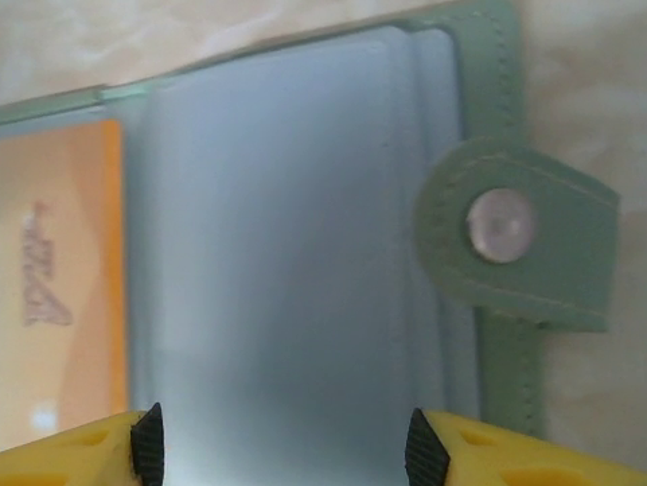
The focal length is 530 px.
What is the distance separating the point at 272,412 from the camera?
0.369ft

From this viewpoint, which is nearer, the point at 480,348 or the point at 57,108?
the point at 480,348

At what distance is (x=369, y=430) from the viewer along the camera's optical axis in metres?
0.107

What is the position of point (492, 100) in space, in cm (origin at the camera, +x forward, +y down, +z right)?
(10.3, -2.7, 3.2)

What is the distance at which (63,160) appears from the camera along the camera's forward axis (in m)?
0.134

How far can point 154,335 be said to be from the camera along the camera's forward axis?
0.397 ft

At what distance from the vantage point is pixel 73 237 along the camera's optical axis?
0.428 ft

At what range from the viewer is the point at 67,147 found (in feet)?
0.440

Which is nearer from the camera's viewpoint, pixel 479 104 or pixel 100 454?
pixel 100 454

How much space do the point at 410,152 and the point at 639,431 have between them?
0.065 m

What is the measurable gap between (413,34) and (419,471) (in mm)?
83

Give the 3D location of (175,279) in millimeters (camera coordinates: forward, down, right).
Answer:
(119, 8, -34)

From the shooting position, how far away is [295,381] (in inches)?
4.39

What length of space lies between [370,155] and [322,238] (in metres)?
0.020

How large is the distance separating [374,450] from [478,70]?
0.077m

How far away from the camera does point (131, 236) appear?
124 mm

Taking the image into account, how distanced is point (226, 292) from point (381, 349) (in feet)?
0.115

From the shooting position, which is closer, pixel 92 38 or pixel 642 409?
pixel 642 409

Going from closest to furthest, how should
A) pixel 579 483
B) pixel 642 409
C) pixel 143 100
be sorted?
1. pixel 579 483
2. pixel 642 409
3. pixel 143 100

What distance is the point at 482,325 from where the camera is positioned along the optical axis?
0.103 m

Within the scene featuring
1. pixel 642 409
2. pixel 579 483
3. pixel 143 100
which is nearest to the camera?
pixel 579 483

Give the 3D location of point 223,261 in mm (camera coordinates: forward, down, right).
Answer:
(115, 4, -22)

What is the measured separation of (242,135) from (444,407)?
0.070 m
